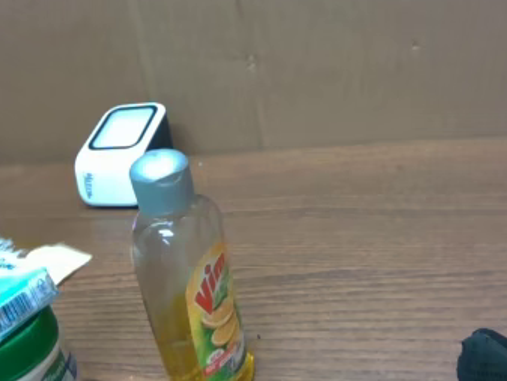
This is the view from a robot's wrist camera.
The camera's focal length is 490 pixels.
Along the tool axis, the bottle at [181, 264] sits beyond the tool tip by 0.14 m.
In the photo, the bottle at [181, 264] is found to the left of the gripper.
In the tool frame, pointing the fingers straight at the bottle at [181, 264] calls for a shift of 0.03 m to the left and 0.08 m down.
